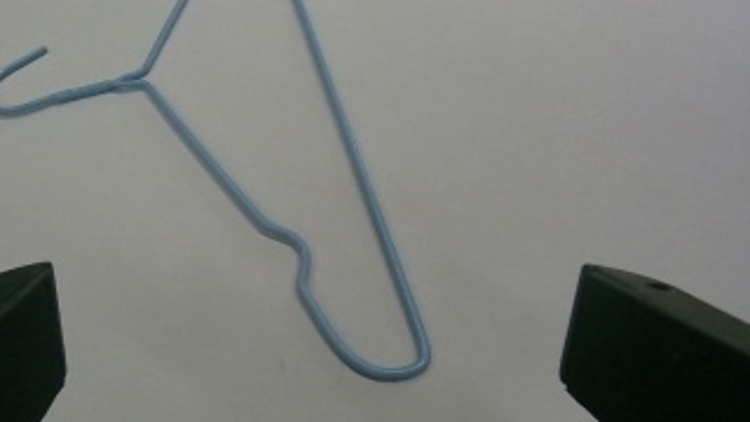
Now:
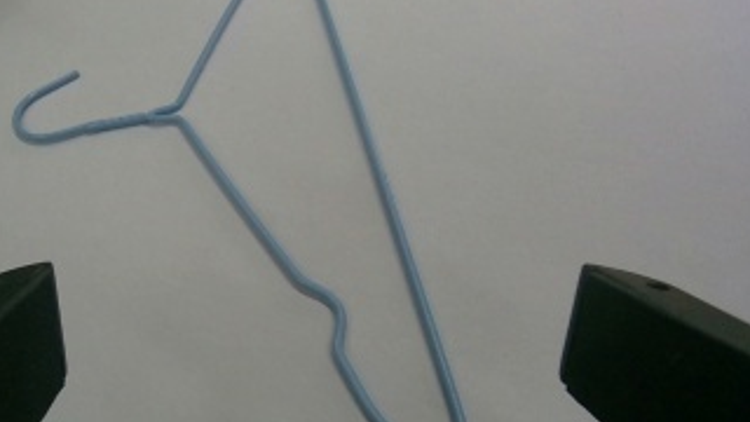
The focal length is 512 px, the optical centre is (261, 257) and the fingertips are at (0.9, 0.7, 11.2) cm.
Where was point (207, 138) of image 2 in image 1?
[174, 101]
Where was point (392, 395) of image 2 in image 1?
[357, 325]
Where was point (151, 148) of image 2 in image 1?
[118, 113]
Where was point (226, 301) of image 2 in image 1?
[193, 249]
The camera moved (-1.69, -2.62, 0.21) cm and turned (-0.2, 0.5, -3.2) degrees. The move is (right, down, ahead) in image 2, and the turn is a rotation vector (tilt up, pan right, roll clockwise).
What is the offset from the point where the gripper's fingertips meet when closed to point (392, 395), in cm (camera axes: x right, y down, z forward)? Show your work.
Match in image 1: (357, 325)
Lens distortion: small
Without the rotation = (357, 325) rotated by (0.2, -0.5, 3.2) degrees = (348, 328)
Disparity in y = 328 - 395 = -67 px
Pixels from centre = 328 - 257 = 71 px
Depth = (focal length * move down - pixels from centre * move ahead) / disparity = (512 * (-2.62) - 71 * 0.21) / (-67) = (-1341.44 - 14.91) / (-67) = -1356.35 / (-67) = 20.2 cm
Right of the camera = (x - centre x) * depth / focal length = (392 - 261) * 20.2 / 512 = 5.2 cm
Down from the camera = (y - centre y) * depth / focal length = (395 - 257) * 20.2 / 512 = 5.4 cm
From the fingertips = (right, down, depth) - fingertips = (5.2, 5.4, 20.2) - (0.9, 0.7, 11.2) = (4.3, 4.7, 9.0) cm
Would closing now pinch that exact spot? no
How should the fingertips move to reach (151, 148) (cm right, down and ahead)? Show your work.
Match in image 1: (118, 113)
Lens distortion: small
Without the rotation = (118, 113) rotated by (0.2, -0.5, 3.2) degrees = (121, 103)
Disparity in y = 103 - 148 = -45 px
Pixels from centre = 103 - 257 = -154 px
Depth = (focal length * move down - pixels from centre * move ahead) / disparity = (512 * (-2.62) - (-154) * 0.21) / (-45) = (-1341.44 - (-32.34)) / (-45) = -1309.1 / (-45) = 29.1 cm
Right of the camera = (x - centre x) * depth / focal length = (151 - 261) * 29.1 / 512 = -6.3 cm
Down from the camera = (y - centre y) * depth / focal length = (148 - 257) * 29.1 / 512 = -6.2 cm
From the fingertips = (right, down, depth) - fingertips = (-6.3, -6.2, 29.1) - (0.9, 0.7, 11.2) = (-7.2, -6.9, 17.9) cm
Would closing now pinch that exact spot? no
